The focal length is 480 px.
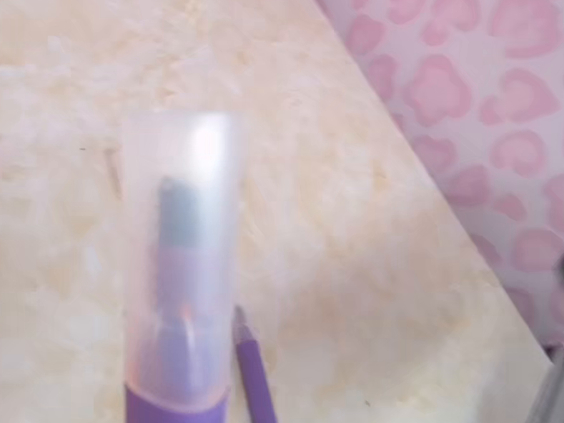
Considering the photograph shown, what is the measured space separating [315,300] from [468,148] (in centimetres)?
40.7

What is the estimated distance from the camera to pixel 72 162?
31.7 centimetres

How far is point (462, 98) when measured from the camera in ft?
2.393

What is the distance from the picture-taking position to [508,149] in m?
0.716

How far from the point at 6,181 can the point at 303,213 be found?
276 mm

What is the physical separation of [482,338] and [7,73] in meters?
0.543

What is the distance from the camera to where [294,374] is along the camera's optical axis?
0.372 meters

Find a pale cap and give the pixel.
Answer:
(179, 257)

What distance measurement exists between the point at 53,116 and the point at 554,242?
2.108ft

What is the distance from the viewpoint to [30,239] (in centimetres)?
27.0

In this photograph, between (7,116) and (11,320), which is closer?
(11,320)

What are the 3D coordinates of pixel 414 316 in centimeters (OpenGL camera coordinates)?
(12.6, -10.0, -52.3)

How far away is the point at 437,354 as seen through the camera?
519 millimetres

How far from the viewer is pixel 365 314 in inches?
18.48

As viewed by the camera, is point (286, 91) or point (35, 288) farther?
point (286, 91)

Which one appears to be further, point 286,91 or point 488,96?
point 488,96

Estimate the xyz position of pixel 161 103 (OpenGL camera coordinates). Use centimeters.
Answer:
(-10.7, 8.8, -41.1)

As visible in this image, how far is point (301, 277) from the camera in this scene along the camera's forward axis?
1.413ft
